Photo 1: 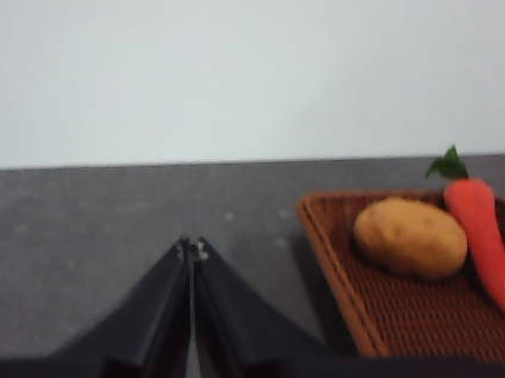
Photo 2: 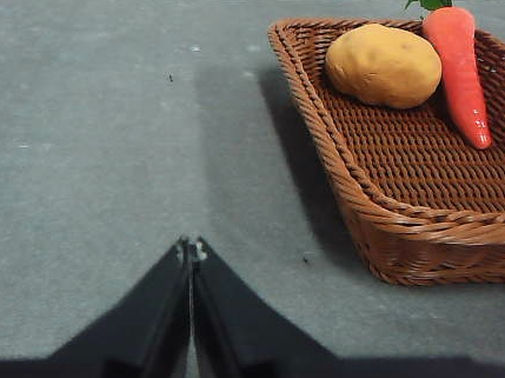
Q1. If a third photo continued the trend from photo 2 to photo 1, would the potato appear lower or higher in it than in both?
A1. Lower.

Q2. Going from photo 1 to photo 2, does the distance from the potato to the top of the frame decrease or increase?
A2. Decrease.

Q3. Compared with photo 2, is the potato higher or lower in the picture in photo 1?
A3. Lower.

